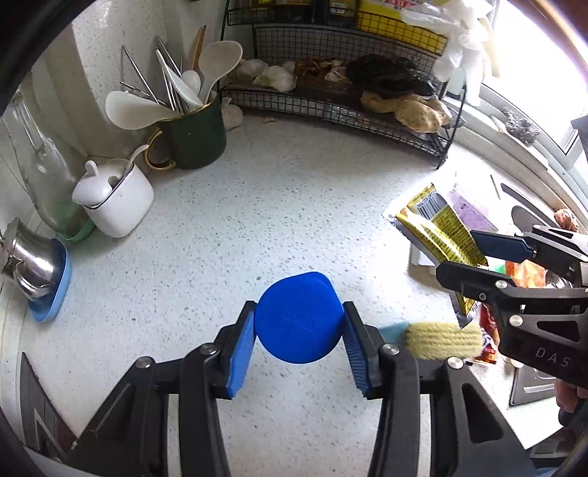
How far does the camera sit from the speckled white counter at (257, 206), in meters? 0.24 meters
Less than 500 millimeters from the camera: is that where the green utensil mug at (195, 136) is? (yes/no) Yes
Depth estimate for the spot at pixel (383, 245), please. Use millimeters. 216 millimeters
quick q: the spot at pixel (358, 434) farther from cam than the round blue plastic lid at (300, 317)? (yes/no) Yes
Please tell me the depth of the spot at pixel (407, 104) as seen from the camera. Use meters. 0.22 meters
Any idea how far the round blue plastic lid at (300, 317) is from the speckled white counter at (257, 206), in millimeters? 161 millimeters
